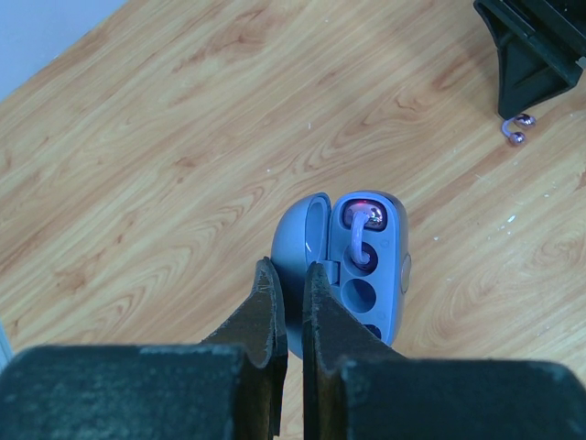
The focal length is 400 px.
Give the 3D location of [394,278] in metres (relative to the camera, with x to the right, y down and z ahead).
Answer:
(0.036, 0.021, 0.141)

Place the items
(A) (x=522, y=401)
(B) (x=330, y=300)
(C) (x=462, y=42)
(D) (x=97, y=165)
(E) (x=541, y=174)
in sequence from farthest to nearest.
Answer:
(D) (x=97, y=165), (C) (x=462, y=42), (E) (x=541, y=174), (B) (x=330, y=300), (A) (x=522, y=401)

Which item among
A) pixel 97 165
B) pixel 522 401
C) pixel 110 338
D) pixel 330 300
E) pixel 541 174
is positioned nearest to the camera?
pixel 522 401

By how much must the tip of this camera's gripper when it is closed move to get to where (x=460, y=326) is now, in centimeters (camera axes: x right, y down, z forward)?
(15.1, 7.9, 20.7)

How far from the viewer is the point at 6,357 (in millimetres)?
476

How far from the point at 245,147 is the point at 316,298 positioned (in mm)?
352

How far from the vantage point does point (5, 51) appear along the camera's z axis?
48.1 centimetres

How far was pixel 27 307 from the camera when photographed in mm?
462

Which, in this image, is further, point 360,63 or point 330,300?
point 360,63

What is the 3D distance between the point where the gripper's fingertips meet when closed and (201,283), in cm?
29.2

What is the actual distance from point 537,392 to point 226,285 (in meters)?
0.40

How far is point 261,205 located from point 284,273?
290mm

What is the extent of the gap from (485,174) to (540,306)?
0.424 ft

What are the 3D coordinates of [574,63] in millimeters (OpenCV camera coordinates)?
(211, -117, 291)

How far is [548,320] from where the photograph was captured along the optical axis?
341 millimetres

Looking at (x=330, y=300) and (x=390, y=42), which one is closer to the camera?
(x=330, y=300)

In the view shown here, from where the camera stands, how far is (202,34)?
0.48 m

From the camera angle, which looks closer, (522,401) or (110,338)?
(522,401)

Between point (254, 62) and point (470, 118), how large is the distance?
243 millimetres

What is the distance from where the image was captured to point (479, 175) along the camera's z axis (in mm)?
377

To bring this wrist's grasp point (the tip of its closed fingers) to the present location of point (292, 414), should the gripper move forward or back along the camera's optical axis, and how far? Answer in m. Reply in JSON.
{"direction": "back", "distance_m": 0.060}

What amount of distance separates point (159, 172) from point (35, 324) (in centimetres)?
22.6

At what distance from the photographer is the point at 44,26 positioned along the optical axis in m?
0.48

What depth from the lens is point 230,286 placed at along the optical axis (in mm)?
412

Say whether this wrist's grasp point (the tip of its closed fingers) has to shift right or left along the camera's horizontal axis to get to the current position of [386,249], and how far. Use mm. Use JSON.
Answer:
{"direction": "right", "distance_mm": 32}

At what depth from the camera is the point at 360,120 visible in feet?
1.36

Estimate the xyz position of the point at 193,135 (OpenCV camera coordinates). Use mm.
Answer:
(-113, -97, 454)
